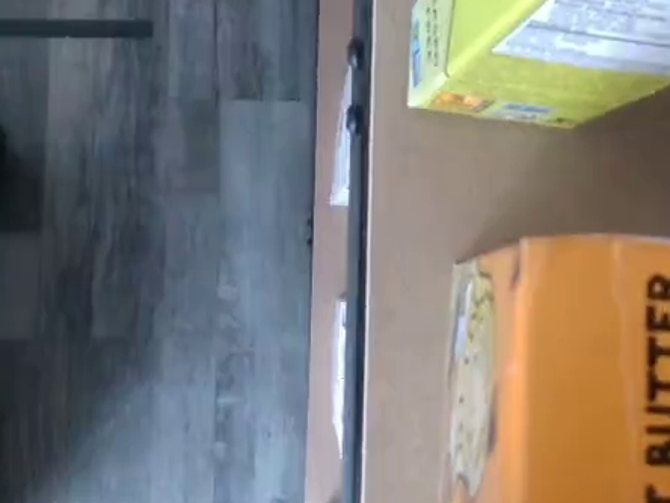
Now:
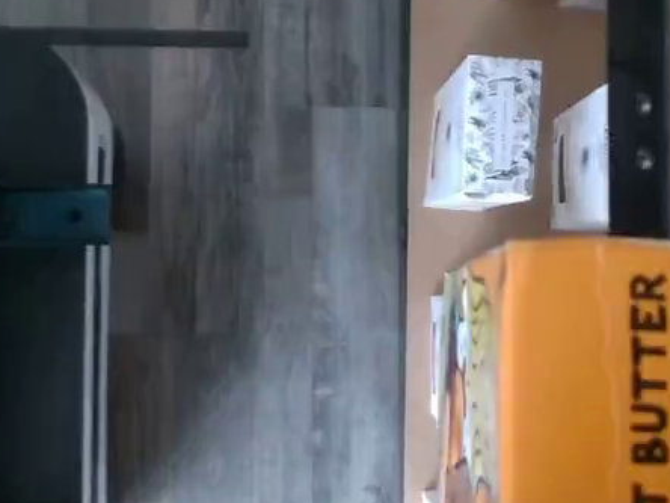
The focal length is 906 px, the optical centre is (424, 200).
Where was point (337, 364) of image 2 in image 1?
[242, 372]
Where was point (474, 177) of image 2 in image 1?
hidden
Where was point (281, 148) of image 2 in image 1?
[186, 143]
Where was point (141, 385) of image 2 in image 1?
[32, 393]
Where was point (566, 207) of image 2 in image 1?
hidden
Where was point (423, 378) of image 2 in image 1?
[327, 386]
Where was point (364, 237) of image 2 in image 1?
[274, 238]
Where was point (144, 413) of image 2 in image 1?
[35, 421]
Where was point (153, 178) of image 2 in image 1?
[48, 175]
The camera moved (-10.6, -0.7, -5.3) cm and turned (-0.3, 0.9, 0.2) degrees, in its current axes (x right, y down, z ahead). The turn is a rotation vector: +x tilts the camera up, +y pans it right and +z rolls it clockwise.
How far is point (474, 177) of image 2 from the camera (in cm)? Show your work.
In image 1: hidden, so can't triangulate
Estimated depth ≈ 77.1 cm
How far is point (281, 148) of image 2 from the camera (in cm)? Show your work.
In image 1: (186, 143)
Lens distortion: small
Corrected for the turn = (186, 143) rotated by (0.3, -0.9, -0.2) degrees = (170, 139)
Parallax in x = 170 − 281 = -111 px
Pixels from centre = 170 − 424 = -254 px
Depth = (focal length × move right − pixels from centre × move ahead) / parallax = (906 × (-10.6) − (-254) × (-5.3)) / (-111) = (-9603.6 − 1346.2) / (-111) = -10949.8 / (-111) = 98.6 cm
